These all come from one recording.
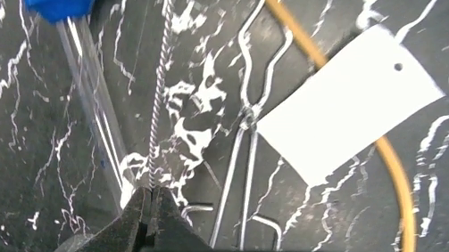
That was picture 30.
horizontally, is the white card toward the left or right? right
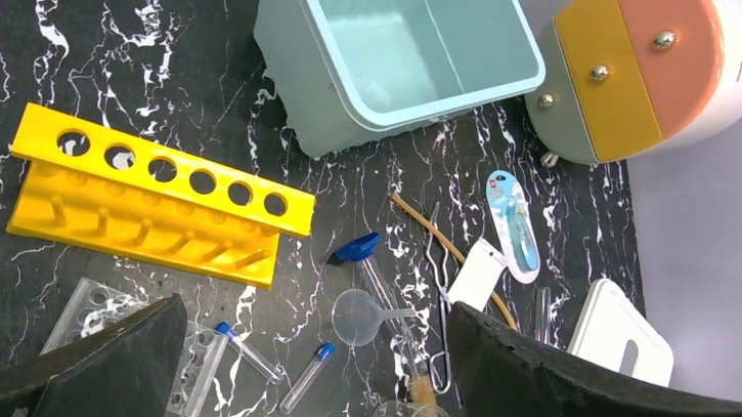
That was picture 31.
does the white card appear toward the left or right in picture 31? right
